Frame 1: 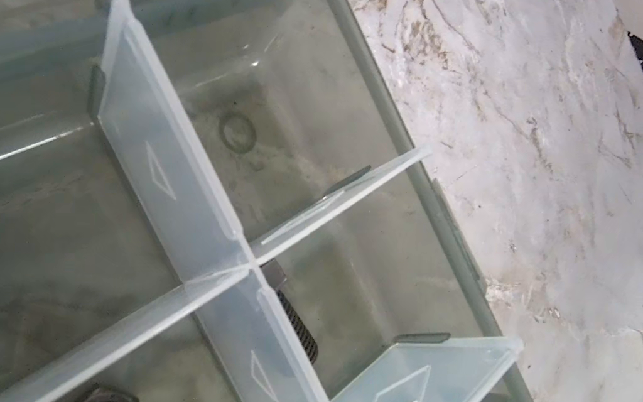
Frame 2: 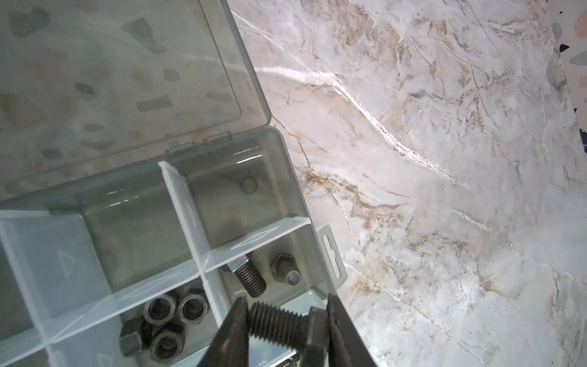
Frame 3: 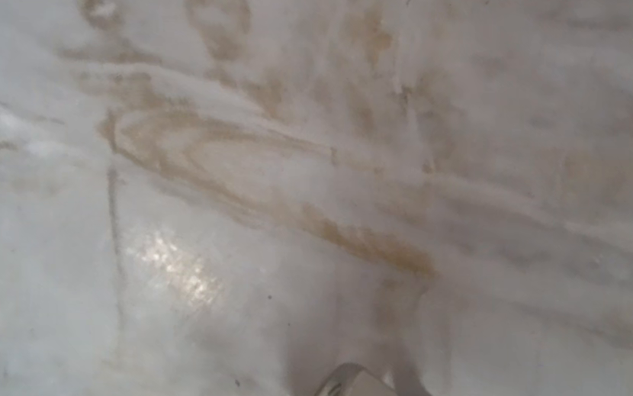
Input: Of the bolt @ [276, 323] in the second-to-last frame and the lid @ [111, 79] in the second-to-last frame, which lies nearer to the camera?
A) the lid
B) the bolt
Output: B
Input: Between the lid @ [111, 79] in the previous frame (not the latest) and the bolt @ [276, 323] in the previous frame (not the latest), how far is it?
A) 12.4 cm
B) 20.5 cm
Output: B
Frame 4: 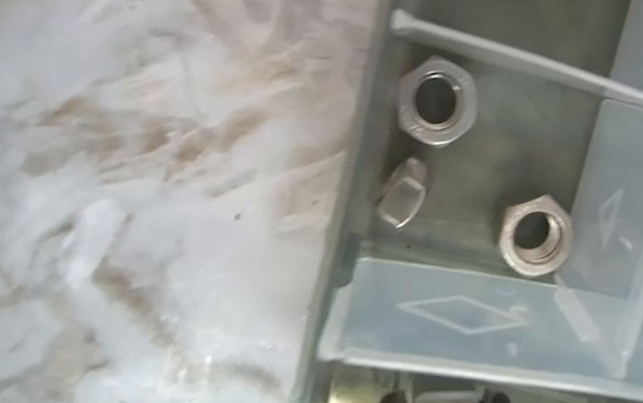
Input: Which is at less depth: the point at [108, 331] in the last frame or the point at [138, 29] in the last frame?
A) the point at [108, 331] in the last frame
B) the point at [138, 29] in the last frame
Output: B
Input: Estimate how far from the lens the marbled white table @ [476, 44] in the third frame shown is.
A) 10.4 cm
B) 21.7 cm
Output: A
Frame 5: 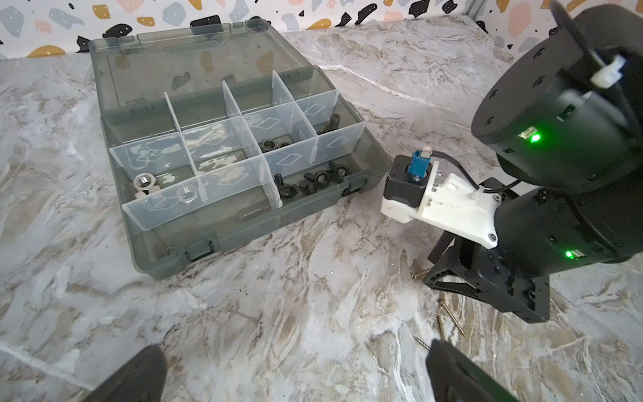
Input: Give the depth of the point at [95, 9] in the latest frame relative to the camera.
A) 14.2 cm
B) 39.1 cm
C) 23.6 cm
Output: B
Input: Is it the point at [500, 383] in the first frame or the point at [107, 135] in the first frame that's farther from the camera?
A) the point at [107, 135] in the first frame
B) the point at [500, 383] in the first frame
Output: B
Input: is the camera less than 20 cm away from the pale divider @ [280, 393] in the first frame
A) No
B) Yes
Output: B
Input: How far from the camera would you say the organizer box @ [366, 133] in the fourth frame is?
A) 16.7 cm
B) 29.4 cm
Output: A
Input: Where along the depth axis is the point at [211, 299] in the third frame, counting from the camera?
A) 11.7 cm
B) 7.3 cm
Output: A
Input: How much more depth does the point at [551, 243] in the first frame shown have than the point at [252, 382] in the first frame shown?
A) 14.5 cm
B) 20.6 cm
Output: A
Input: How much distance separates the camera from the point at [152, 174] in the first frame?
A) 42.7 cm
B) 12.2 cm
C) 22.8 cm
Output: B
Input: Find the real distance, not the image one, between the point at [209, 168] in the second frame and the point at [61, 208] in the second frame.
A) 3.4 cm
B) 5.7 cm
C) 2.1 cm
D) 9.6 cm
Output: D
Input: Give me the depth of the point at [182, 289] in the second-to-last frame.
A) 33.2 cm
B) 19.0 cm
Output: B
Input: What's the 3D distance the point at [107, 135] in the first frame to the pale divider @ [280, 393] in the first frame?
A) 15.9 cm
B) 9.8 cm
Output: B
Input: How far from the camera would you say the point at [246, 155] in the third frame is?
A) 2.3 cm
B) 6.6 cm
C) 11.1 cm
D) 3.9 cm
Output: C
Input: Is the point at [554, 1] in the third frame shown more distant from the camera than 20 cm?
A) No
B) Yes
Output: A
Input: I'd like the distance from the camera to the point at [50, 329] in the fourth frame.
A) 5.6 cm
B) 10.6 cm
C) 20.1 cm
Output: C
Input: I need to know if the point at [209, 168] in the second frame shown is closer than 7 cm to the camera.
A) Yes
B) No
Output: B
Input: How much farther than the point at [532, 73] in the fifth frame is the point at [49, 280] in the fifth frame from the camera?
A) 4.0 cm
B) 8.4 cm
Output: B
